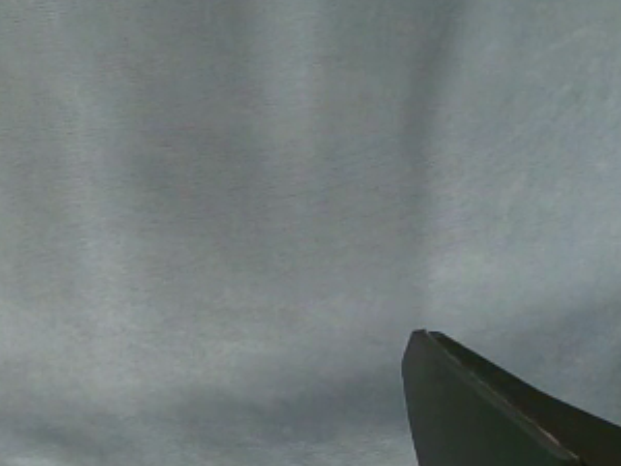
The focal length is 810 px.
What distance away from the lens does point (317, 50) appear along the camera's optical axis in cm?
16.4

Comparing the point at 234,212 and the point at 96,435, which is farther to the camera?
the point at 96,435

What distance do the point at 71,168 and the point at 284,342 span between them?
0.207 ft

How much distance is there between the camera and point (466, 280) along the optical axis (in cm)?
18.3

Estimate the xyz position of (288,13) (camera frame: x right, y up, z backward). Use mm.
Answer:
(-5, 43, -161)

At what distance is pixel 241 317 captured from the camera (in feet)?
0.615

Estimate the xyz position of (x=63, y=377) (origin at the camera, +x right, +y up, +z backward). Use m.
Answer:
(-0.061, -0.036, -0.195)

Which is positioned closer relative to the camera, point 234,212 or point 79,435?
point 234,212

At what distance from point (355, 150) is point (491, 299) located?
1.80 inches

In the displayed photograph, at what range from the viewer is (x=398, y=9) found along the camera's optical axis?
0.527 ft

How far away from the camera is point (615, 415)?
195 mm

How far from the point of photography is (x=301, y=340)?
0.189m

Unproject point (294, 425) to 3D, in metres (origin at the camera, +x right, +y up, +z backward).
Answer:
(-0.004, -0.047, -0.199)

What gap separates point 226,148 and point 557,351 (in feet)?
0.285

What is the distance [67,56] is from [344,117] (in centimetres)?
5.9

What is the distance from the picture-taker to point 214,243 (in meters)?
0.180

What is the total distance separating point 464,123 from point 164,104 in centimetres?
6.1

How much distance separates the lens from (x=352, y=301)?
0.608ft

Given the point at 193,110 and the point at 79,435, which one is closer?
the point at 193,110

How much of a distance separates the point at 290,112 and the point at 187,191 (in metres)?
0.028

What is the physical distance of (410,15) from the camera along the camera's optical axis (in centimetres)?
16.1
